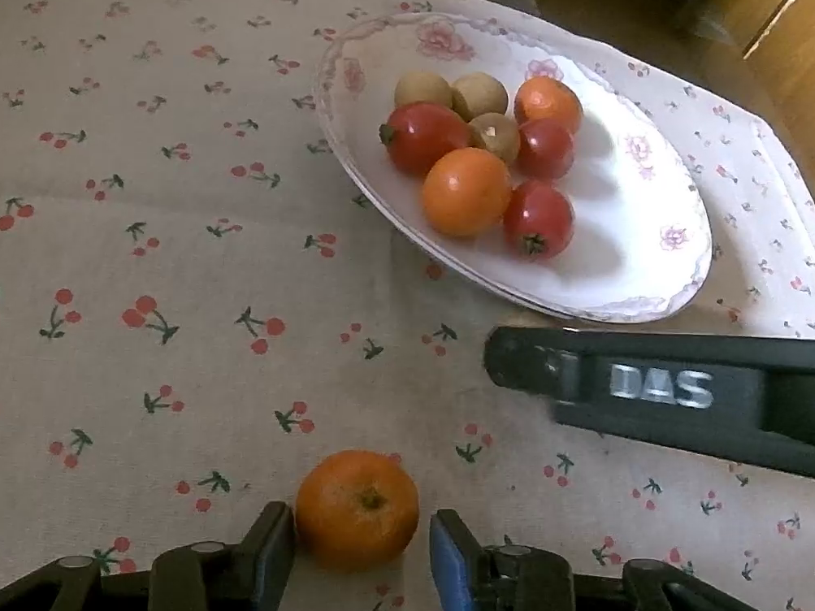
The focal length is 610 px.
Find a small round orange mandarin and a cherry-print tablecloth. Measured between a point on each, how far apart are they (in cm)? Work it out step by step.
Small round orange mandarin: at (358, 509), depth ≈ 14.9 cm
Cherry-print tablecloth: at (44, 290), depth ≈ 18.0 cm
Offset across the image ≈ 12.2 cm
Depth offset = 18.0 − 14.9 = 3.1 cm
Distance = √(offset across the image² + depth offset²) = √(12.2² + 3.1²) = 12.6 cm
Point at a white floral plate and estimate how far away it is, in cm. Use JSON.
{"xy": [637, 241], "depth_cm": 25.5}
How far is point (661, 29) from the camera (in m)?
1.08
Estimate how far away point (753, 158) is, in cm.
35.8
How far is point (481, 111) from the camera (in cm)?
25.0
